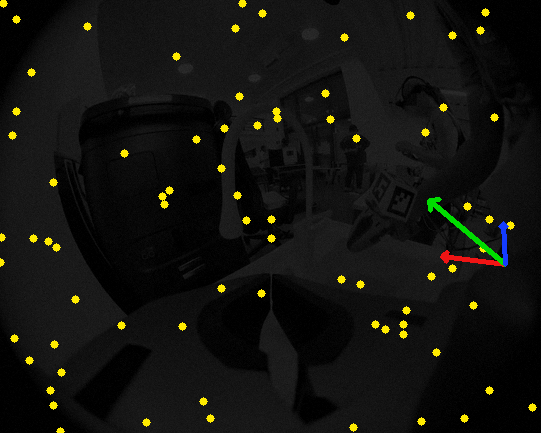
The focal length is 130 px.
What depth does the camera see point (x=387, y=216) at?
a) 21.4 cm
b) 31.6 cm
a
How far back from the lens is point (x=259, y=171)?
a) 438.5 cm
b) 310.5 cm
b
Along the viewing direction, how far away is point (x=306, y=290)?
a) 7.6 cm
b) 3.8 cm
a
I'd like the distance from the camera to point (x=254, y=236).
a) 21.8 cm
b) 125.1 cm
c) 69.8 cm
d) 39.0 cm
b
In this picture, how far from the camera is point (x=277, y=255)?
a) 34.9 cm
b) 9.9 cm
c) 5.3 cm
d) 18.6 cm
a
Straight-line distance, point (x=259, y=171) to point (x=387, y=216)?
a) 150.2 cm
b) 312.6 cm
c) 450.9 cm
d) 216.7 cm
b
